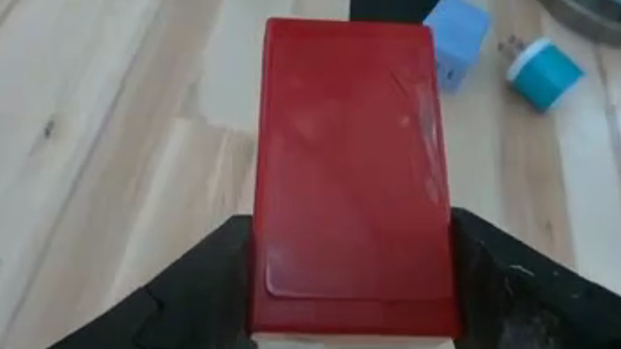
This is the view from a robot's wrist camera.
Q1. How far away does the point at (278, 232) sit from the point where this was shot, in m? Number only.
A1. 0.096

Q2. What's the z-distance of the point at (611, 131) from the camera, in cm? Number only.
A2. 36.2

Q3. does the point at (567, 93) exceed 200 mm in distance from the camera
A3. Yes

